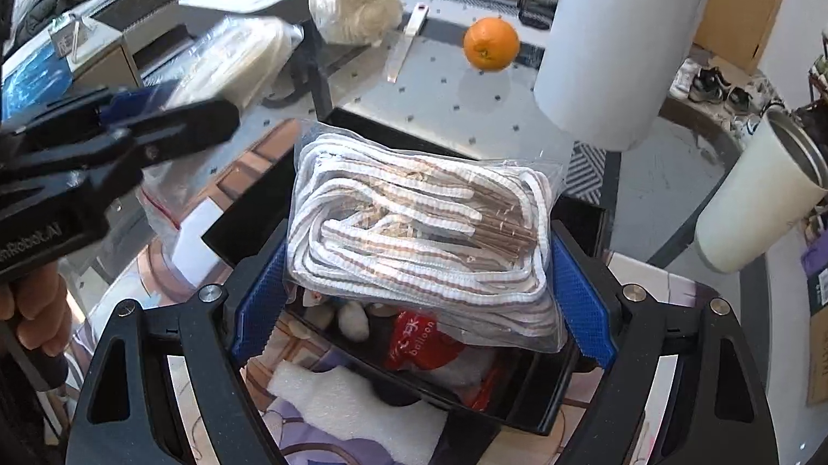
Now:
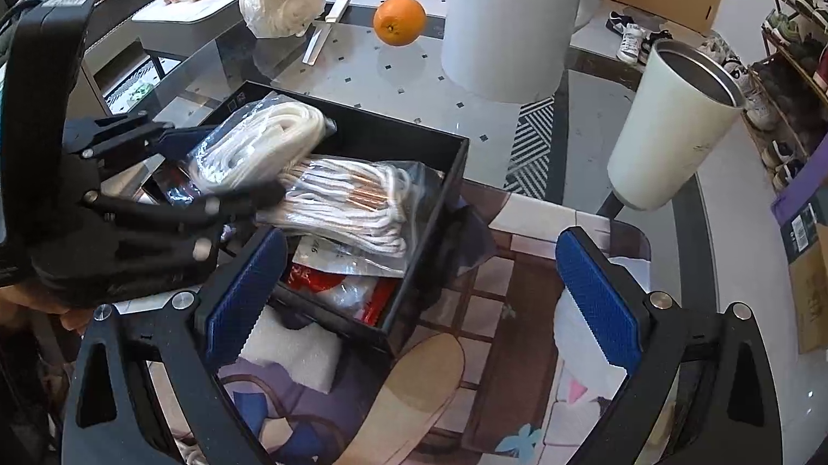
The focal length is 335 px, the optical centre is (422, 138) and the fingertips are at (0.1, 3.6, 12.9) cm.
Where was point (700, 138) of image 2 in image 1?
[790, 214]
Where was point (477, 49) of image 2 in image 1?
[583, 88]
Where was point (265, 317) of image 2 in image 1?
[359, 393]
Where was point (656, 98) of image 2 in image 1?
[758, 172]
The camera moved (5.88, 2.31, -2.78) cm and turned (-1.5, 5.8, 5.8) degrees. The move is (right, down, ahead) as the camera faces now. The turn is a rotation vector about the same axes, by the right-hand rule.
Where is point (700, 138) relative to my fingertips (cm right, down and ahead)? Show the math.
Same point in image 1: (790, 214)
Lens distortion: too large to triangulate
Depth: about 16.6 cm
Right of the camera: about 18.5 cm
Down from the camera: about 0.0 cm
From the fingertips = (right, down, depth) - fingertips = (18.5, 0.0, 16.6) - (0.1, 3.6, 12.9) = (18.4, -3.6, 3.7) cm
Would closing now pinch that exact spot? no
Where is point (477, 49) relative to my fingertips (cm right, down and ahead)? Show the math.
Same point in image 1: (583, 88)
Lens distortion: too large to triangulate
Depth: about 32.3 cm
Right of the camera: about 5.5 cm
Down from the camera: about -8.9 cm
From the fingertips = (right, down, depth) - fingertips = (5.5, -8.9, 32.3) - (0.1, 3.6, 12.9) = (5.4, -12.5, 19.4) cm
Would closing now pinch that exact spot? no
